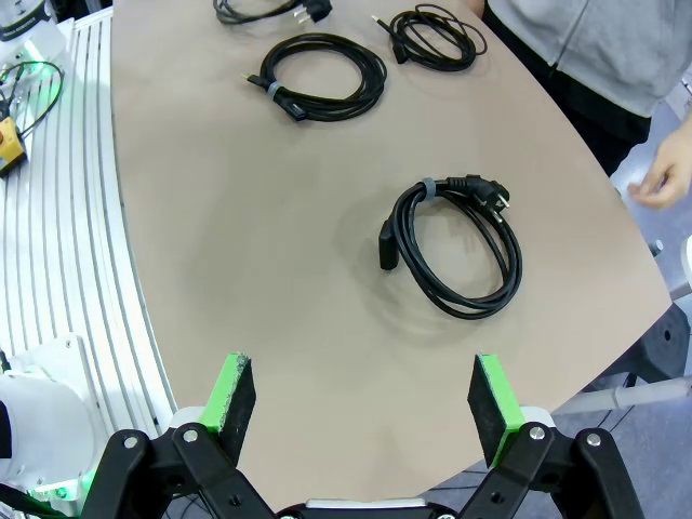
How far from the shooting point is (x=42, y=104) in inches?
22.67

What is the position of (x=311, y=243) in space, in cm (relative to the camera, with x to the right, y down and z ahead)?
(-3.4, -2.3, 37.4)

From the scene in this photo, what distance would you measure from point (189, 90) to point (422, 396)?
43.7 centimetres

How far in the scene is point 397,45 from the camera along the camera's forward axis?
0.479 metres

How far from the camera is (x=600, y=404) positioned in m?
0.849

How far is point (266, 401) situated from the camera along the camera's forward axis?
31.8cm

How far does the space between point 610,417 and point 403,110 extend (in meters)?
1.441

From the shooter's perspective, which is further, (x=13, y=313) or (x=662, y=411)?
(x=662, y=411)

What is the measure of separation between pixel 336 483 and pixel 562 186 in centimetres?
43.0

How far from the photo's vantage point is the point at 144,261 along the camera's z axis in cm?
34.7

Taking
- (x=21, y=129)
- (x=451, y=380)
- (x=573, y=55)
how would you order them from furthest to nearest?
(x=21, y=129), (x=573, y=55), (x=451, y=380)

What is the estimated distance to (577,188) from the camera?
44.7cm

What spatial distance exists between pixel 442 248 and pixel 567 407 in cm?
95.5

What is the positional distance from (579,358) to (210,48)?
1.978ft

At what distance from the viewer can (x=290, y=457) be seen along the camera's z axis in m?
0.304

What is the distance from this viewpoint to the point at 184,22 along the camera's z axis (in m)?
0.479

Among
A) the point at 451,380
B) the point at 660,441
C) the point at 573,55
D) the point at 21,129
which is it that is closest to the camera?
the point at 451,380

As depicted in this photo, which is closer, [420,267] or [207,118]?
[420,267]

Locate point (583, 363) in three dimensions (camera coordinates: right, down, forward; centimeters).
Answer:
(25.6, 10.4, 36.5)

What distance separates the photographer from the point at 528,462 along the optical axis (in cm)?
8.2

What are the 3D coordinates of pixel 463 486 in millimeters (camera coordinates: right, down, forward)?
(370, 697, 1085)

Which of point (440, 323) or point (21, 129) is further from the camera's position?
point (21, 129)

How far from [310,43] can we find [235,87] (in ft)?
0.396
